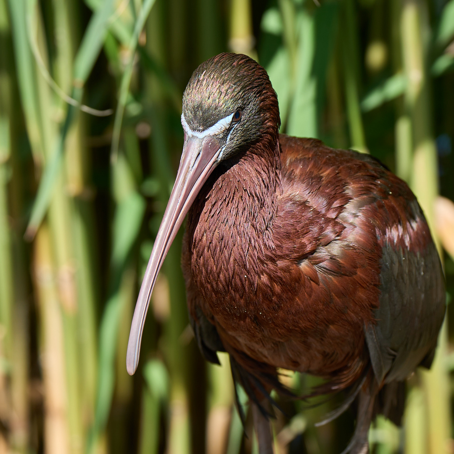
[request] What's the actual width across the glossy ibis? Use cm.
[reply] 15.5 centimeters
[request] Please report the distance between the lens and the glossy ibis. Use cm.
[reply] 40.6 centimeters
